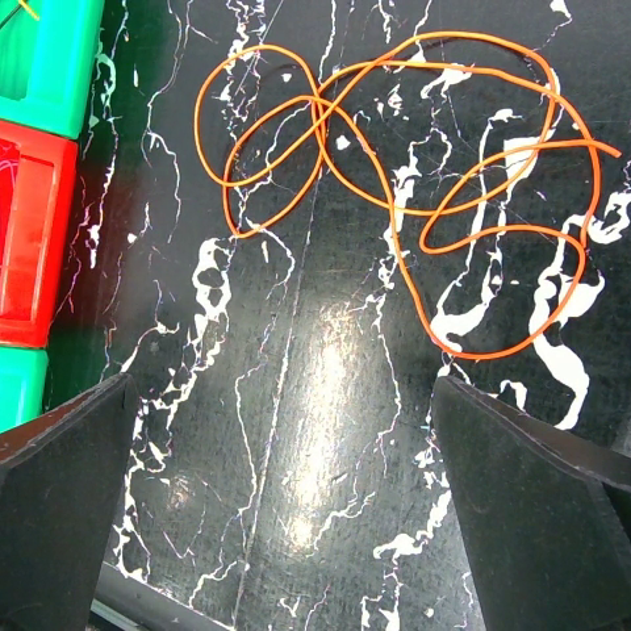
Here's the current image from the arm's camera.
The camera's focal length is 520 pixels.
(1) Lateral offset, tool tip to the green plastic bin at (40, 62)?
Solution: Left 13.1 centimetres.
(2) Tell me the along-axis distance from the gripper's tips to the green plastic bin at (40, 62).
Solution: 20.2 centimetres.
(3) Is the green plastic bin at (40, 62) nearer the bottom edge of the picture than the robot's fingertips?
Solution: No.
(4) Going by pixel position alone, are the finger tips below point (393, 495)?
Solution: No.
